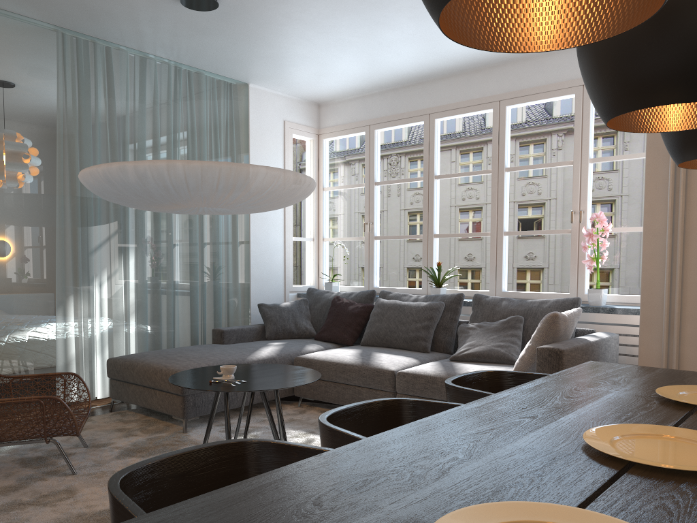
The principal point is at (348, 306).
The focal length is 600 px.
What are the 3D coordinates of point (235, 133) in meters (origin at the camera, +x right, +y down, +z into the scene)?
(-1.04, -1.59, 5.53)

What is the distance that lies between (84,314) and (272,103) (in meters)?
2.73

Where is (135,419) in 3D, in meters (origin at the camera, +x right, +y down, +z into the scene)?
(-1.50, 0.79, 4.23)

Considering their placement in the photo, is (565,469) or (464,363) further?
(464,363)

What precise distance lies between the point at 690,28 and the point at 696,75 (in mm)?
85

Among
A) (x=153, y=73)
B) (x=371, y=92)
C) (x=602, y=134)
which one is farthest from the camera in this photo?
(x=602, y=134)

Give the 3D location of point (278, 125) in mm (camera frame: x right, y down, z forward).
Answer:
(-687, -1784, 5930)

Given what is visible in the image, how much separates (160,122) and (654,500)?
4.77m

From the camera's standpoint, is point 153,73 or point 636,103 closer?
point 636,103

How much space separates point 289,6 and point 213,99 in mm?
1604

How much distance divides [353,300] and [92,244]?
216cm

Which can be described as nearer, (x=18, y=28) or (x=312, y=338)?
(x=18, y=28)

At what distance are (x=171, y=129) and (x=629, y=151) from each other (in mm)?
56801

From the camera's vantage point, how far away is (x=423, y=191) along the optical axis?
555 centimetres

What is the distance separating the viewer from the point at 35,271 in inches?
167

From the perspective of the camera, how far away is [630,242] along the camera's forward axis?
177ft

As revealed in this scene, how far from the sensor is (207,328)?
540 cm

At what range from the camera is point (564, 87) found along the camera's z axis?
4.67 meters

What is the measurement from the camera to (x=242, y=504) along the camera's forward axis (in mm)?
1045

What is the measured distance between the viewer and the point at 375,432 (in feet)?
6.18

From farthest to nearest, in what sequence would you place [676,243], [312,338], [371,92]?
[371,92]
[312,338]
[676,243]

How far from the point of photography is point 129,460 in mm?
3327

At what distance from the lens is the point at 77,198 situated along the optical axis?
445 cm
